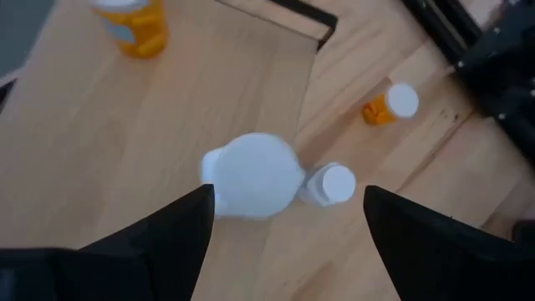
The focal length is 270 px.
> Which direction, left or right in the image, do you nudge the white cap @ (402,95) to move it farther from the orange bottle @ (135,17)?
right
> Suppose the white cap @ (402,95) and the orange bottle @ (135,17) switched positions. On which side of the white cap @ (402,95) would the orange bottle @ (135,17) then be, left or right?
right
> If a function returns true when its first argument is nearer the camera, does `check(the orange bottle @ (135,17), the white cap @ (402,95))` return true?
yes
